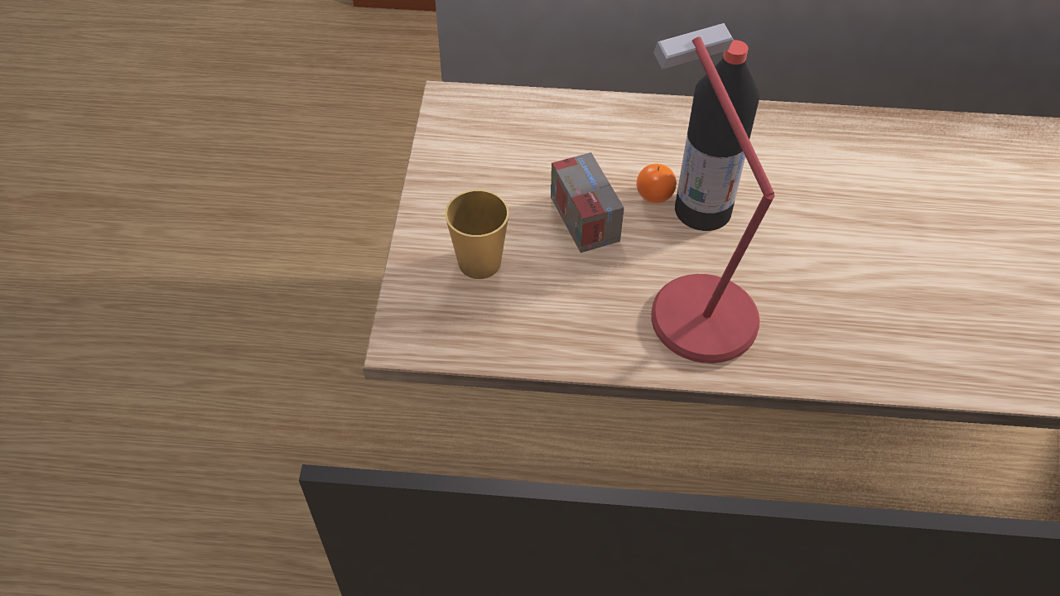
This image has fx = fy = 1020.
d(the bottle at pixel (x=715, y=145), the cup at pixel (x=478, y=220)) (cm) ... 36
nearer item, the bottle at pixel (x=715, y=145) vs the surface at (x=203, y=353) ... bottle at pixel (x=715, y=145)
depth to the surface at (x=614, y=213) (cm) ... 147
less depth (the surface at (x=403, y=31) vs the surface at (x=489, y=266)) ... surface at (x=489, y=266)
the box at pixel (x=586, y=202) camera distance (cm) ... 147
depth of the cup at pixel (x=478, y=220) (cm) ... 148
